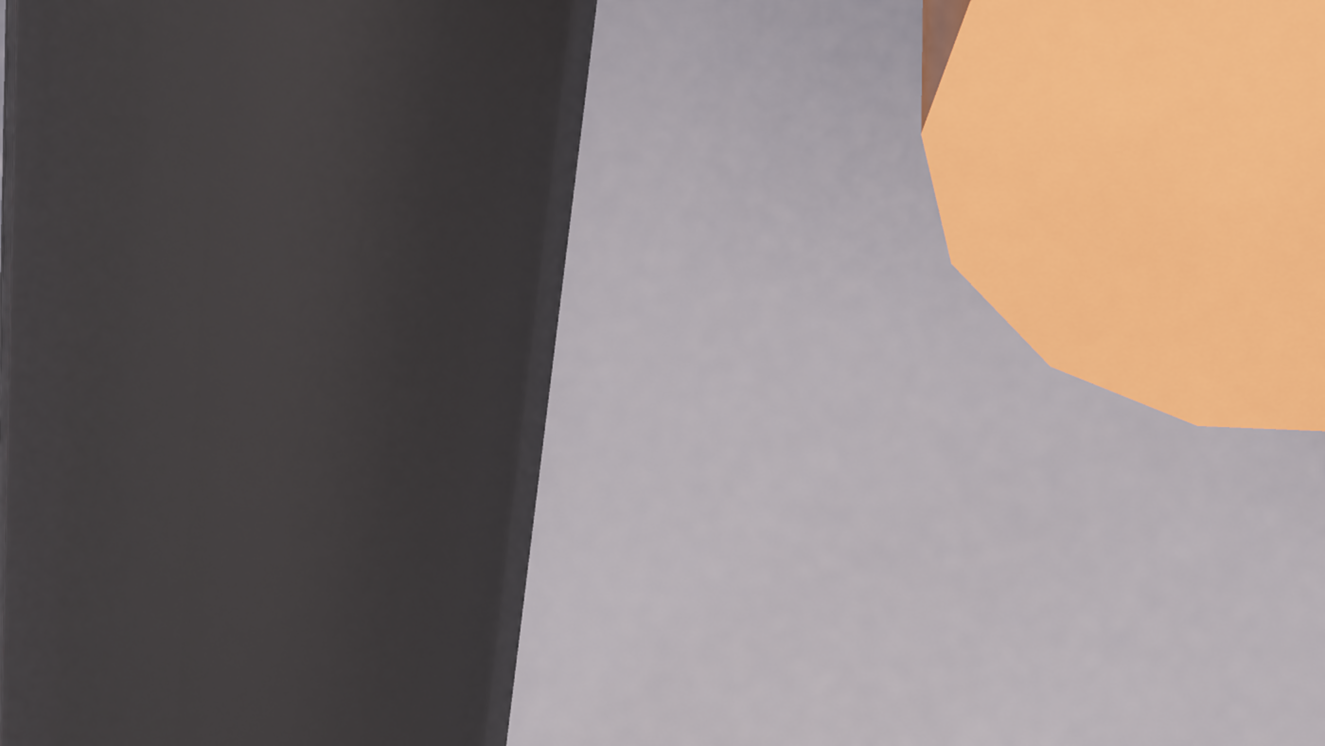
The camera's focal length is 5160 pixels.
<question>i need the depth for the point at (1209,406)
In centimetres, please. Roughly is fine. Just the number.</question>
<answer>73</answer>
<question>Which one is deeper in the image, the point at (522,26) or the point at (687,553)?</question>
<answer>point at (687,553)</answer>
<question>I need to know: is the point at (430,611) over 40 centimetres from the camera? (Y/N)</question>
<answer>Y</answer>
